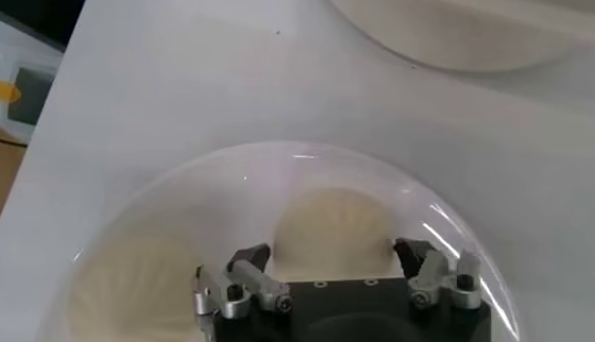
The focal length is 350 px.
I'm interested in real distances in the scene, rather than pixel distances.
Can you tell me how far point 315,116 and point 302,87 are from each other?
2.5cm

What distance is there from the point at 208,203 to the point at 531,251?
24.2cm

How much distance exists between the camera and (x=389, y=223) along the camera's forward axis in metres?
0.241

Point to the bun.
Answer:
[332, 233]

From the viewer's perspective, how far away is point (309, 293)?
15.5cm

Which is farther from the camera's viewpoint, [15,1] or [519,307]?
[15,1]

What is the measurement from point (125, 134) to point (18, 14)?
577 mm

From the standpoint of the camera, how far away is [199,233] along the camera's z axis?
24.3 cm

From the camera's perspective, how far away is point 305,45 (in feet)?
0.918

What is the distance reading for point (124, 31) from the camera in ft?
0.919

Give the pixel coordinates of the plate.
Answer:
(186, 197)

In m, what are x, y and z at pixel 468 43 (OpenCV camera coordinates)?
(0.128, -0.096, 0.254)

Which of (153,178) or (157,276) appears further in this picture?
(153,178)

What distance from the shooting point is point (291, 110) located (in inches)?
10.69

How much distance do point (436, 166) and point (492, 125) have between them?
0.058 metres

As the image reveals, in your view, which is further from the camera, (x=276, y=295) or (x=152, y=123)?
(x=152, y=123)

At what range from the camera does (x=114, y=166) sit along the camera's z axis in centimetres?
26.4

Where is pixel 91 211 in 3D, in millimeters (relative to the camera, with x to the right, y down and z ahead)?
(-148, 29, 258)

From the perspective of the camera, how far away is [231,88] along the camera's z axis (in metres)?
0.274
